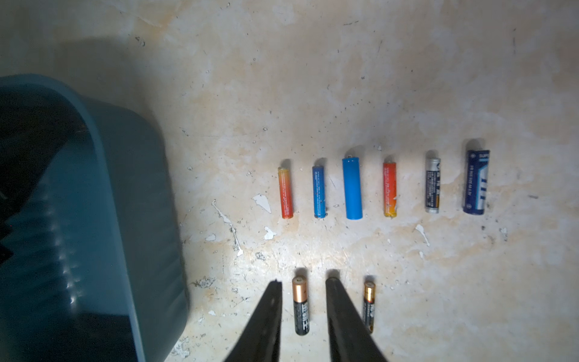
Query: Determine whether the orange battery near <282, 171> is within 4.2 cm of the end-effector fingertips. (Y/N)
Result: N
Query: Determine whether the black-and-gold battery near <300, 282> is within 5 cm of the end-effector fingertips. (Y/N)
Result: N
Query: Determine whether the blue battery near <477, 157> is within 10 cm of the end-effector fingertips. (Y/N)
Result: N
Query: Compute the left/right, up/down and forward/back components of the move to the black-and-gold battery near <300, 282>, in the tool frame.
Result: 0.4 cm right, 7.4 cm down and 6.3 cm forward
